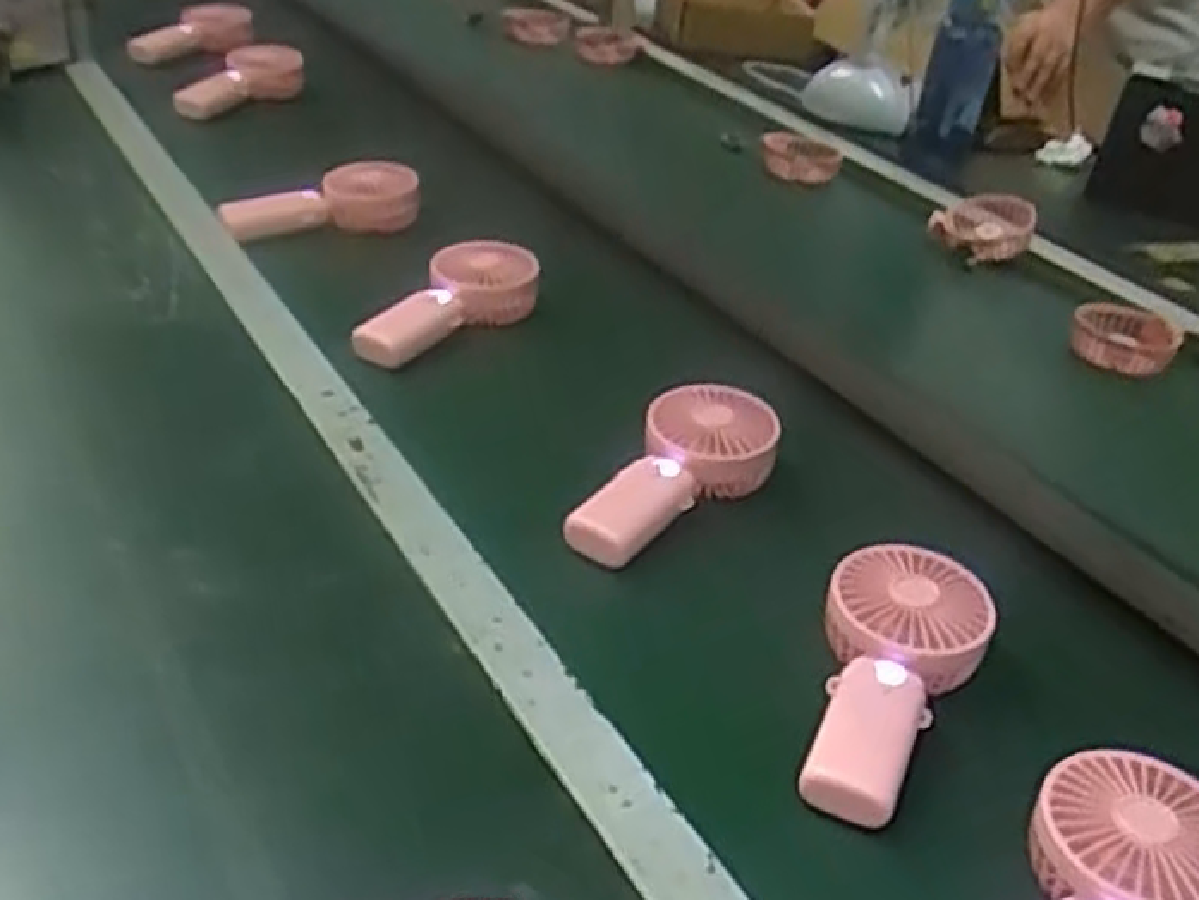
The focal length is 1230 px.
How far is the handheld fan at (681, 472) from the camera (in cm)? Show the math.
Edge pixels: (563, 530), (774, 409)
Real size ≈ 15.4 cm
Apparent size = √((774 − 563)² + (530 − 409)²) = 243 px
Depth = focal length × real size ÷ apparent size = 1230 × 15.4 ÷ 243 = 78.0 cm
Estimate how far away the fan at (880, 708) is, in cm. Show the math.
Edge pixels: (938, 551), (810, 807)
Real size ≈ 14.9 cm
Apparent size = √((938 − 810)² + (807 − 551)²) = 286 px
Depth = focal length × real size ÷ apparent size = 1230 × 14.9 ÷ 286 = 64.1 cm
